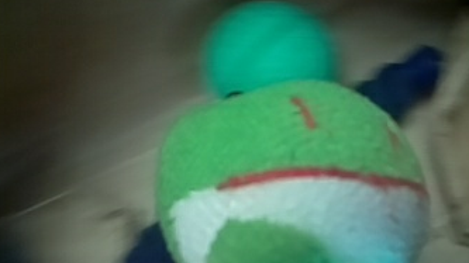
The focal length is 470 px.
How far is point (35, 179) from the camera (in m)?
0.164
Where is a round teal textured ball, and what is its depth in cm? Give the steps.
Position in the image: (264, 44)
Endpoints: (204, 54), (329, 35)
Size in the image = √((329 - 204)² + (54 - 35)²) = 126 px
True size ≈ 4.0 cm
Distance from the camera = focal length × true size / size in the image = 470 × 4.0 / 126 = 14.9 cm
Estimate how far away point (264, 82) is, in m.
0.136
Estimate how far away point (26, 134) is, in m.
0.158
